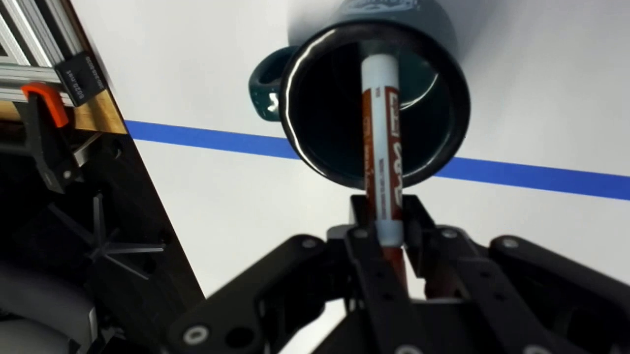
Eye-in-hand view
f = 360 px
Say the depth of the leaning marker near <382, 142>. About 0.166 m
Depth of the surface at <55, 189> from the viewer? About 0.353 m
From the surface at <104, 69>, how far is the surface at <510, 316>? About 0.370 m
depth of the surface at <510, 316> About 0.080 m
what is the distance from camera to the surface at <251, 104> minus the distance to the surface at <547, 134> About 0.047 m
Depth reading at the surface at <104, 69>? About 0.331 m
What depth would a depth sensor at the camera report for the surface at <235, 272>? About 0.511 m
